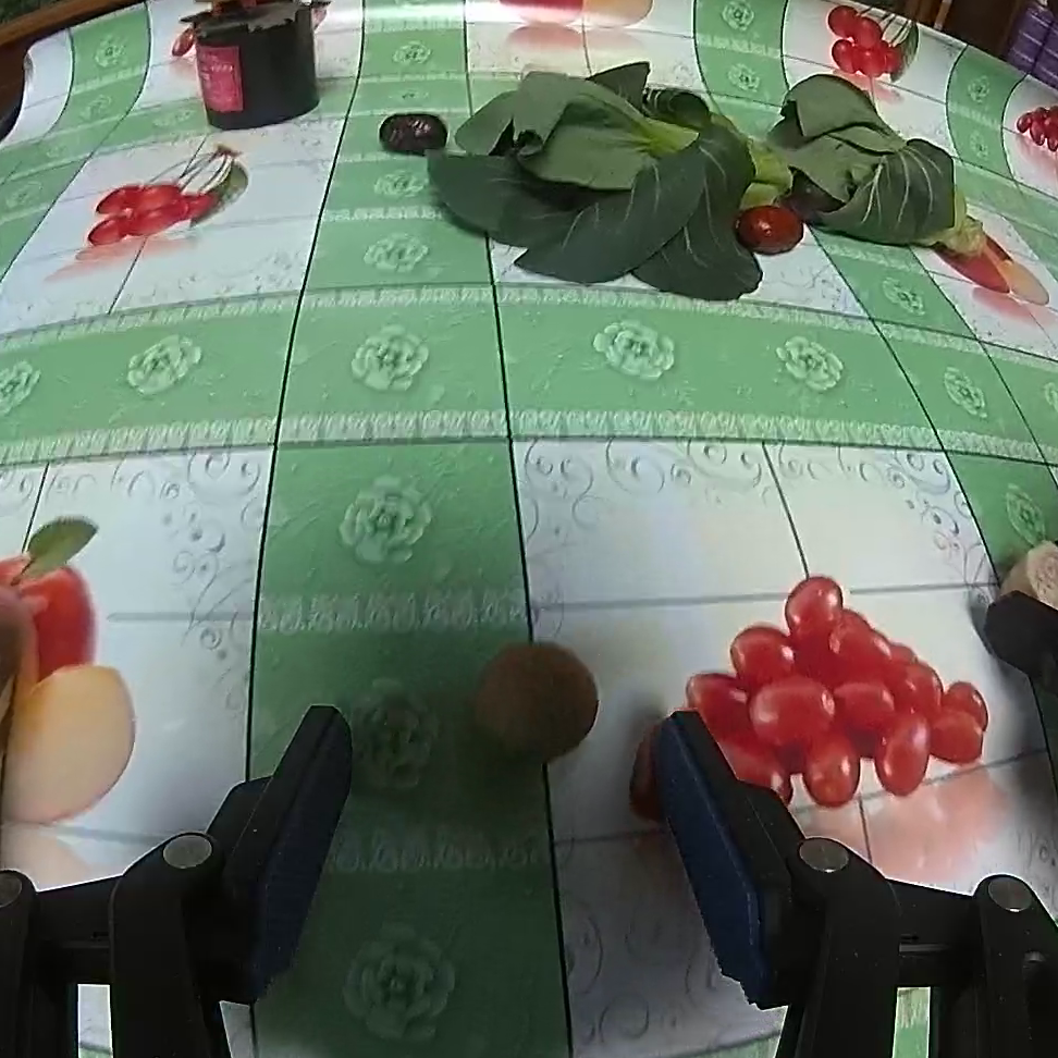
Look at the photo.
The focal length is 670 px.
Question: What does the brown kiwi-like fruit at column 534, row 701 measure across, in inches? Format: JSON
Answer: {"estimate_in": 0.9}

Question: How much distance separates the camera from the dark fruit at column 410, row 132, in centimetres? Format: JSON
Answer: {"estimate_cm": 22.4}

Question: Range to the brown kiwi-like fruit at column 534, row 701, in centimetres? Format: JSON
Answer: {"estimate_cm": 11.4}

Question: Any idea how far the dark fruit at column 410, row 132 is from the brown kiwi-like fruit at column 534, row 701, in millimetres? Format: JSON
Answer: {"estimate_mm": 227}

